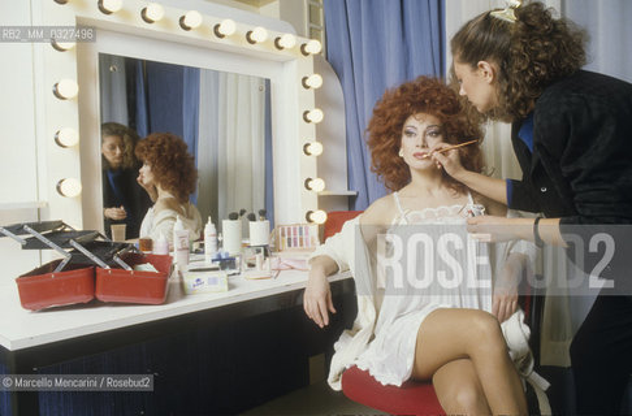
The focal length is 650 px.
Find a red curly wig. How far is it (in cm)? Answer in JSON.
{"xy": [412, 105], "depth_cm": 227.1}
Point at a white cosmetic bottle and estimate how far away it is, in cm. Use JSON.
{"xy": [181, 243], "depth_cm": 230.1}
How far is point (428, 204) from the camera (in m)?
2.167
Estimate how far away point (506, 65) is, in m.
1.842
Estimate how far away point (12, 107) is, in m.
2.142
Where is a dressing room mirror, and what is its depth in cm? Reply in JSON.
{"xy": [199, 124], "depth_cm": 251.6}
